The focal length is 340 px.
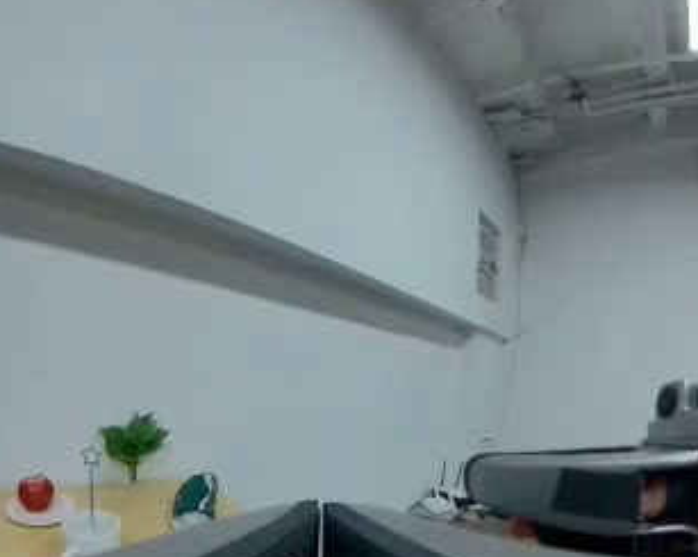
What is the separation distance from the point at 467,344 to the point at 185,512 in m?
2.155

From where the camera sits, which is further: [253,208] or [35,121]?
[253,208]

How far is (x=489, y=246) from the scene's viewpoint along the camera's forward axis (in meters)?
2.456

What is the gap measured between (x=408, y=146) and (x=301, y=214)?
858 mm

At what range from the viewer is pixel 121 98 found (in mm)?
694

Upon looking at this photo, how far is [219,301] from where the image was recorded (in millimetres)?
1024

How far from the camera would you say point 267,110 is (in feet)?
3.394

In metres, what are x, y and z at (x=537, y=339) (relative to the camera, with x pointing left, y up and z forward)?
(-1.596, -0.478, 2.689)

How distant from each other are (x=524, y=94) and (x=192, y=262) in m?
2.668

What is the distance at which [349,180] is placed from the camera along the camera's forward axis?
1.304 metres

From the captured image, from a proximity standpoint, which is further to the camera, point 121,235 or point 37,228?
point 121,235

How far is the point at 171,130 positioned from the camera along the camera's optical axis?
790 millimetres

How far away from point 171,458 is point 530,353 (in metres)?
2.764

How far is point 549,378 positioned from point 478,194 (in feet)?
5.105

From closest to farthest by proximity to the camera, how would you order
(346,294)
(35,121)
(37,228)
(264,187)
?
(35,121), (37,228), (264,187), (346,294)

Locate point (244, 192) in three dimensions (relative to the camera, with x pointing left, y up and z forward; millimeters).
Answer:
(291, 249, 943)

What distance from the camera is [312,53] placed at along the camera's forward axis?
1.227 metres

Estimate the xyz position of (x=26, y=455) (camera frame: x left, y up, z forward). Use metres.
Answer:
(0.776, -0.400, 0.550)

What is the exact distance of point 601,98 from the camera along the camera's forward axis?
2.158 m

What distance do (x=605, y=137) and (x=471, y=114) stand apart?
1423mm

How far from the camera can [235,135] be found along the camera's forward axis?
93.9cm

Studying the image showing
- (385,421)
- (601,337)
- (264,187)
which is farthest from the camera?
(601,337)

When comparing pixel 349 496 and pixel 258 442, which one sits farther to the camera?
pixel 349 496
